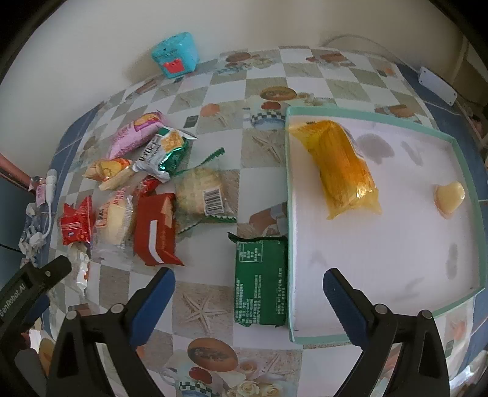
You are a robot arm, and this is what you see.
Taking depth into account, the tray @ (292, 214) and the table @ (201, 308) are 123 mm apart.
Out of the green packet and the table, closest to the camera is the green packet.
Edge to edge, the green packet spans 41 mm.
